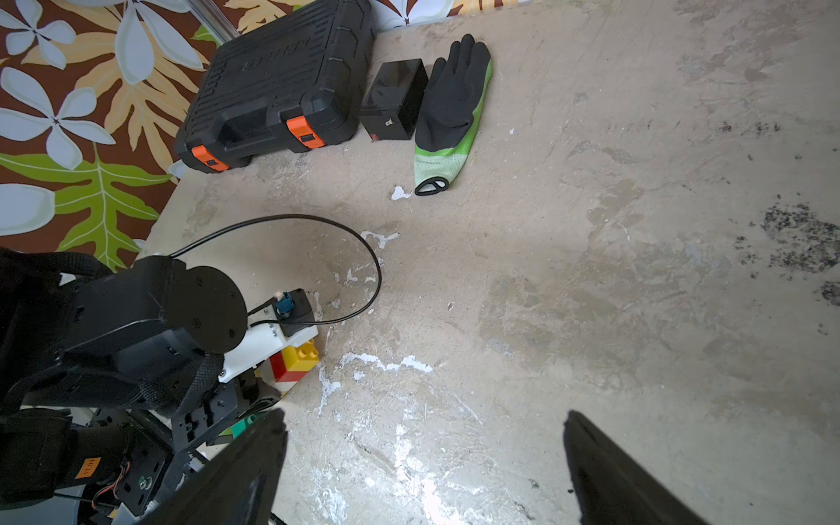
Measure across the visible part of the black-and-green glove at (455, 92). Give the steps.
Real size ≈ 24.1 cm
Edge pixels: (429, 195), (470, 35)
Size in the image = √((470 − 429)² + (195 − 35)²) = 165 px
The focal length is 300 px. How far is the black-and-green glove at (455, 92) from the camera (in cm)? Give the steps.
Distance from the camera = focal length × real size ÷ size in the image = 300 × 24.1 ÷ 165 = 43.8 cm
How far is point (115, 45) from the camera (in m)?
0.570
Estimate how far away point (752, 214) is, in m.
0.258
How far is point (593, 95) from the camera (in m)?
0.355
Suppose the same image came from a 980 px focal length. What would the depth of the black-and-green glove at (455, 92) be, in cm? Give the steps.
Distance from the camera = focal length × real size ÷ size in the image = 980 × 24.1 ÷ 165 = 143.1 cm
